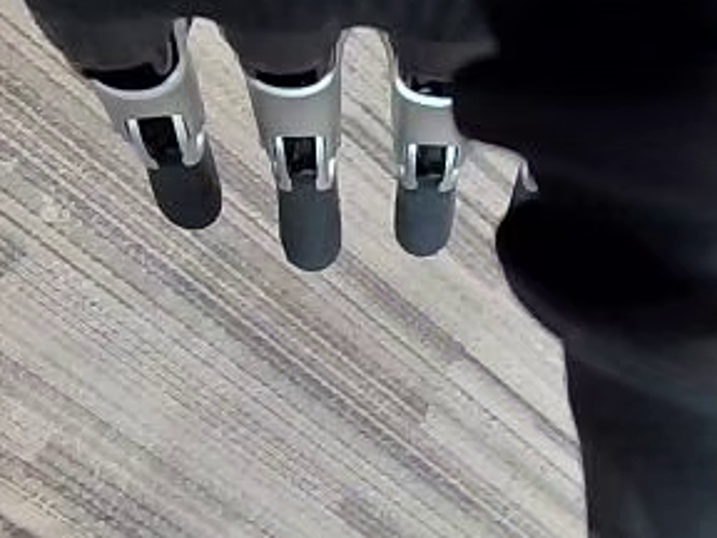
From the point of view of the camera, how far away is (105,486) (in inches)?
20.64

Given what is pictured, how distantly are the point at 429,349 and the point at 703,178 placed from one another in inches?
24.37

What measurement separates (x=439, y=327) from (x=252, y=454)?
205mm

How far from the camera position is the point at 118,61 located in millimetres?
126

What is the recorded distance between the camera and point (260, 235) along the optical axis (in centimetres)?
62.4

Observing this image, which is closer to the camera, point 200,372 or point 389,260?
point 200,372

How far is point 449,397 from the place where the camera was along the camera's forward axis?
2.158 ft

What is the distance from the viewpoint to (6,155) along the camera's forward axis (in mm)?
559

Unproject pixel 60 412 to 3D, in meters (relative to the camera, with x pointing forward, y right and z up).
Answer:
(0.527, -0.205, -0.101)

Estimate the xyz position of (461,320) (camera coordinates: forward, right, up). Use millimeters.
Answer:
(685, 97, -49)

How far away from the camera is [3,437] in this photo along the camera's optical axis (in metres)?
0.508

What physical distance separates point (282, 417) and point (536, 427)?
0.251 metres

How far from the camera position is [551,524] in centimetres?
66.6

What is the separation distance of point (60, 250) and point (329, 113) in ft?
1.453

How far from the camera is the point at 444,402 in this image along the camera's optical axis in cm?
65.4

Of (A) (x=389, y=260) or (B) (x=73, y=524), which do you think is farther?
(A) (x=389, y=260)

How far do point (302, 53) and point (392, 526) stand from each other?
0.528 metres

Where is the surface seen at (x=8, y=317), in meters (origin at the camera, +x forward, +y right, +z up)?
(0.530, -0.238, -0.035)

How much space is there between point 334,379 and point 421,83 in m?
0.494

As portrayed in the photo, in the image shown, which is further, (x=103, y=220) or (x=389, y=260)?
(x=389, y=260)

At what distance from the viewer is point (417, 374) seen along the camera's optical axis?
0.650 m
